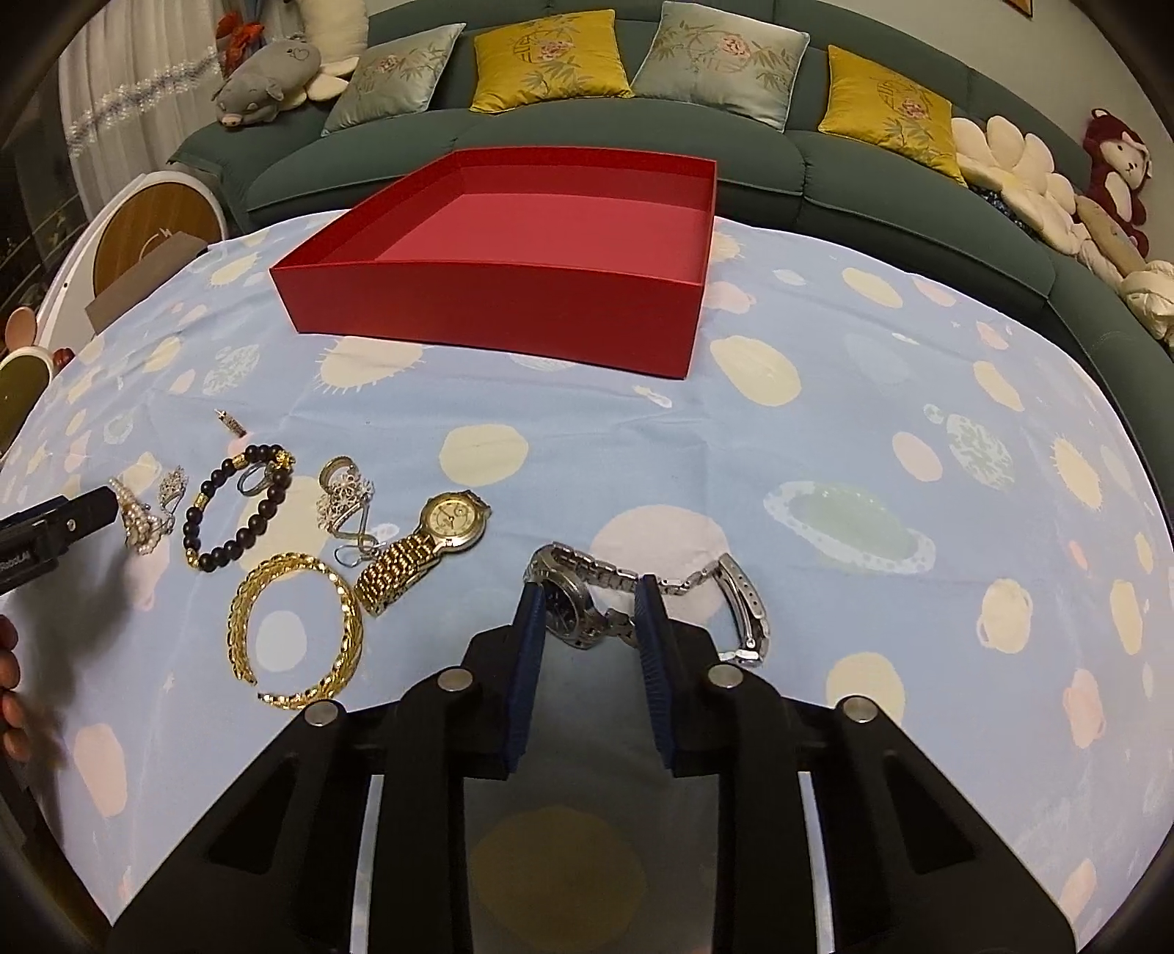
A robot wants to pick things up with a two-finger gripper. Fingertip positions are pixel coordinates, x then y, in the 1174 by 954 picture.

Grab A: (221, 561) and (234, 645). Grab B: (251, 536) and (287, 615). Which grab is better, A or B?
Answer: B

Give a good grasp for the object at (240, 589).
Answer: [[254, 541], [271, 624]]

